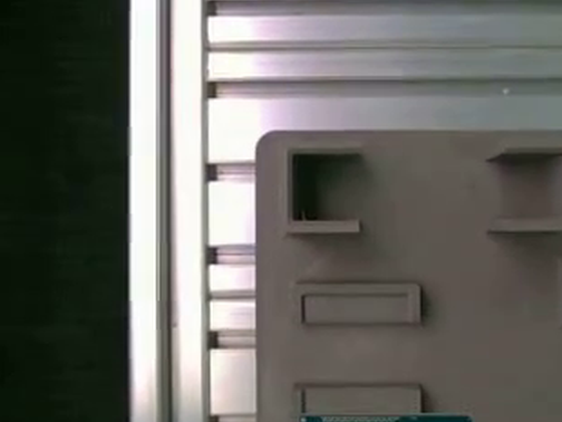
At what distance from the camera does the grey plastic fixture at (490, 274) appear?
33.0 cm.
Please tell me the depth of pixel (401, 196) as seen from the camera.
33.4 cm.
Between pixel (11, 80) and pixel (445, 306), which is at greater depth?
Pixel (11, 80).
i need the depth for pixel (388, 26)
34.3 cm.
